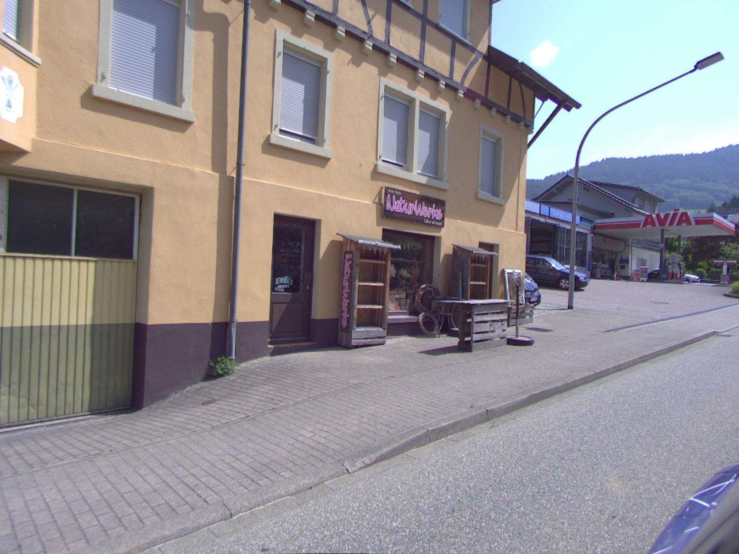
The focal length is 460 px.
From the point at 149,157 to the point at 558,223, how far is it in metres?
33.4

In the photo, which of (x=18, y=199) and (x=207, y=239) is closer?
(x=18, y=199)

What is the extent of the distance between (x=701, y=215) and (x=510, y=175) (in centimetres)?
2953

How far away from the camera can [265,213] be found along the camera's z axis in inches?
284

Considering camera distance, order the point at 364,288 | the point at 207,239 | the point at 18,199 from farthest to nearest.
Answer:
the point at 364,288, the point at 207,239, the point at 18,199

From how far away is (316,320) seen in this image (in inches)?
315

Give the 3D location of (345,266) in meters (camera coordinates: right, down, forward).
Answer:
(-0.43, -0.18, 8.15)

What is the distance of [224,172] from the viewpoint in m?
6.67

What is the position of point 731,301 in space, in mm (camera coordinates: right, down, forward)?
(17328, 1110, 23450)

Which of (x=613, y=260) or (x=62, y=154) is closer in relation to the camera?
(x=62, y=154)

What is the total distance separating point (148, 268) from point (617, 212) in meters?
48.2

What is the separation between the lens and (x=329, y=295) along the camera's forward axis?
8187 mm

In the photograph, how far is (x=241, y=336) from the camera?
691cm

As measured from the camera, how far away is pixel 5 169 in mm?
4973

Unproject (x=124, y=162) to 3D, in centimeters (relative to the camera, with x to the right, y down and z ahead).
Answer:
(-314, -142, 566)

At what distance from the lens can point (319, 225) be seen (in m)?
8.05

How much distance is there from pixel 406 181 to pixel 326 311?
3.25 m

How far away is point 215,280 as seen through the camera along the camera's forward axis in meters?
6.61

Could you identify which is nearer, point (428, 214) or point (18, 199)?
point (18, 199)

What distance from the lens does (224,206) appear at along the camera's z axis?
668 centimetres

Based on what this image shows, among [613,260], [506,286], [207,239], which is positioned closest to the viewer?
[207,239]

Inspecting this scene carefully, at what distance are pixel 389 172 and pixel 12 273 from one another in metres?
6.44

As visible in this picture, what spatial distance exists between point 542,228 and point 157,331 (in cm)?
3878
